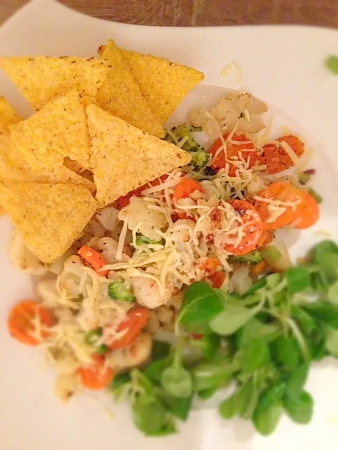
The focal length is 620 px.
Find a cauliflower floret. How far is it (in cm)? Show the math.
Position in the image: (231, 115)
Edges: (191, 121), (267, 109)
Apparent span = sqrt((267 - 191)^2 + (121 - 109)^2) = 77 px
Physical span: about 4.4 cm
Distance from the camera = focal length * physical span / apparent span = 620 * 4.4 / 77 = 35.4 cm
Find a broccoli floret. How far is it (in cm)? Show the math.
Position in the image: (189, 144)
Edges: (176, 126), (204, 165)
Apparent span = sqrt((204 - 176)^2 + (165 - 126)^2) = 48 px
Physical span: about 2.7 cm
Distance from the camera = focal length * physical span / apparent span = 620 * 2.7 / 48 = 34.9 cm
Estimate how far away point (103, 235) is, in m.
0.349
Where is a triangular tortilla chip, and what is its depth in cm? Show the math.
Position in the image: (126, 155)
Edges: (91, 142), (188, 163)
Apparent span = sqrt((188 - 91)^2 + (163 - 142)^2) = 99 px
Physical span: about 5.3 cm
Distance from the camera = focal length * physical span / apparent span = 620 * 5.3 / 99 = 33.2 cm
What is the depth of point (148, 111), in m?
0.342
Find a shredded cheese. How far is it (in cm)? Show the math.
Position in the image: (121, 241)
Edges: (117, 260), (126, 219)
Apparent span = sqrt((126 - 117)^2 + (260 - 219)^2) = 42 px
Physical span: about 2.3 cm
Distance from the camera = focal length * physical span / apparent span = 620 * 2.3 / 42 = 34.0 cm
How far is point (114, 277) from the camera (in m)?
0.330
